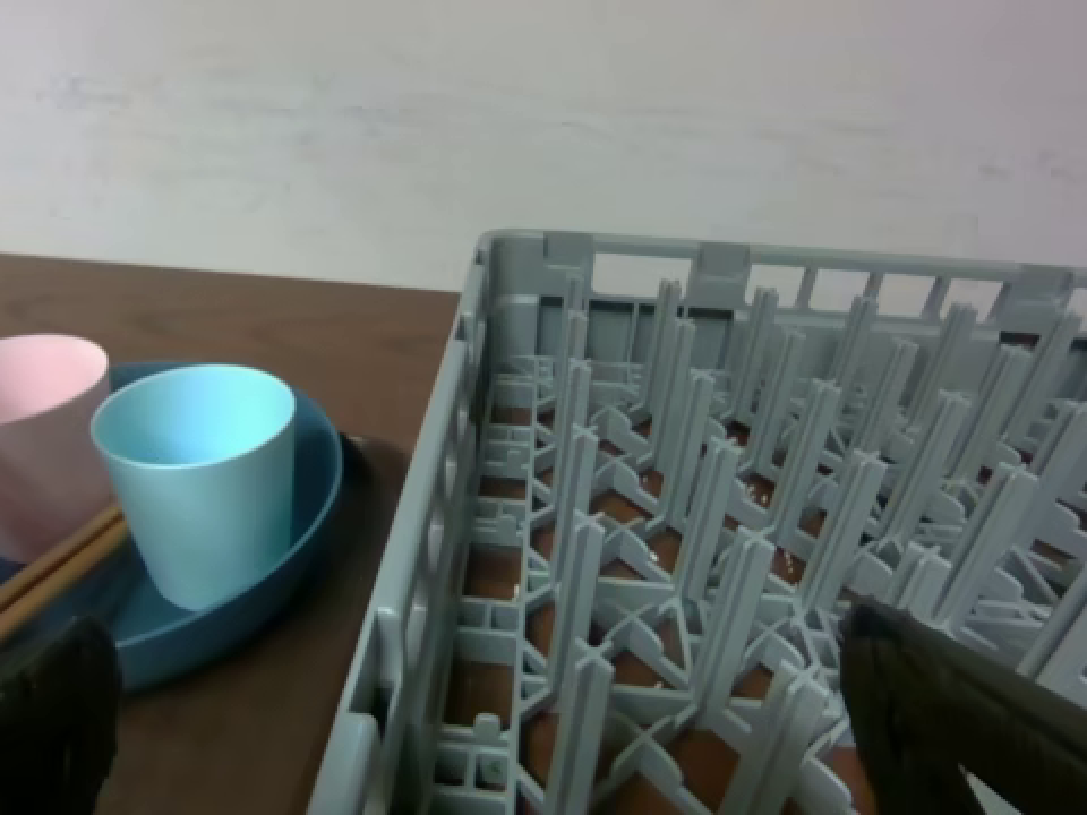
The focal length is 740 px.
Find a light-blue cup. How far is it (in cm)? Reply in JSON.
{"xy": [191, 431], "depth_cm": 31.4}
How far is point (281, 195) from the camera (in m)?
0.597
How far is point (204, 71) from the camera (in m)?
0.557
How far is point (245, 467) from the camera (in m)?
0.261
